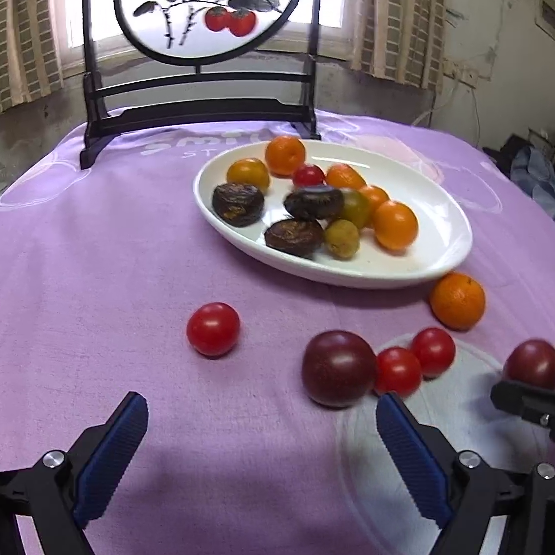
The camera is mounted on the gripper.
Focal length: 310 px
Along the camera's depth axis, is the white plate near 442,244 closer or farther than the red tomato near 214,326?
farther
Pretend the robot grabs the purple cloth near 61,308 and brings it to the red tomato near 214,326. Does the gripper carry it left or right in the frame?
right
To get to the white plate near 442,244 in this view, which way must the purple cloth near 61,308 slide, left or right?
right
Which way, left or right, should the orange near 459,297 be dragged across the image to reach the purple cloth near 61,308?
left
Is the red tomato near 214,326 narrow enough to fit between the fingers when they open to 60 millimeters? (yes/no)
yes
